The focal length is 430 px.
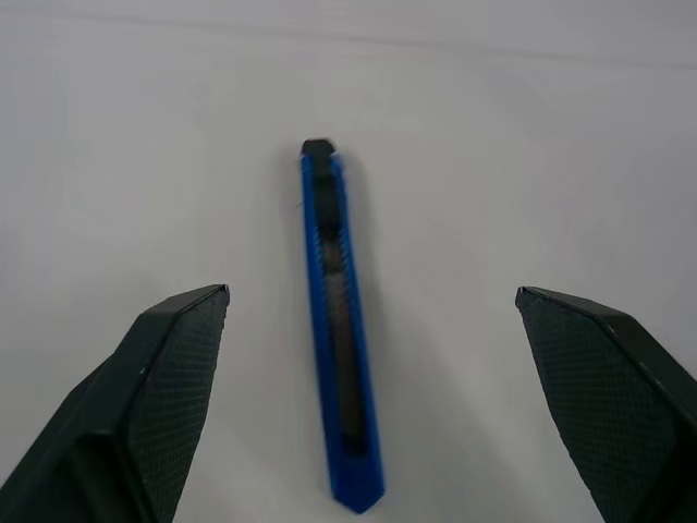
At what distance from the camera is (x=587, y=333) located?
0.08m

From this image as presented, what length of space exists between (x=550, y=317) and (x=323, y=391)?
0.228 ft

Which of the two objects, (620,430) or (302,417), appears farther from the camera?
(302,417)

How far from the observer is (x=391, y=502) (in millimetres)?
117

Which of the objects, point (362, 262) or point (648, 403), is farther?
point (362, 262)

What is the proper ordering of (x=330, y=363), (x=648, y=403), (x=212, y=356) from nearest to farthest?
(x=648, y=403) → (x=212, y=356) → (x=330, y=363)

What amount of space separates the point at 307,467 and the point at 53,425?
76mm

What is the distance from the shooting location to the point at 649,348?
67mm

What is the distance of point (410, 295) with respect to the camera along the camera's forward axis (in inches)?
5.94

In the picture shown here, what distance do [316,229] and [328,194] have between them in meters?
0.02

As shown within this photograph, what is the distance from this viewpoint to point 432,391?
0.13 m

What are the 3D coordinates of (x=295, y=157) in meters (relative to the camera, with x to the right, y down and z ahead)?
(-0.022, -0.044, 0.181)

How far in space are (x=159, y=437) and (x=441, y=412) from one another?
3.44 inches

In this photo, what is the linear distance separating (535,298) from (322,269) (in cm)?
7.5

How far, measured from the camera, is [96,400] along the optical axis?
5.8 cm

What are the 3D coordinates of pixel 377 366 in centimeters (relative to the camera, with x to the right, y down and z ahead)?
(1.0, 3.3, 13.8)

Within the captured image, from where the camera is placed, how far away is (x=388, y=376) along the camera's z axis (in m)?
0.14

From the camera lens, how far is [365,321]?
0.476ft

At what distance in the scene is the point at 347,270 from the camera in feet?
0.49

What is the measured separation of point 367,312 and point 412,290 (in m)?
0.02

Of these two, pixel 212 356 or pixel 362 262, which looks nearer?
pixel 212 356

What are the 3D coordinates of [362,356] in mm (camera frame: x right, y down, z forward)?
(5, 29, 135)

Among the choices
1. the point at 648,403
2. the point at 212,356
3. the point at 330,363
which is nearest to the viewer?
the point at 648,403
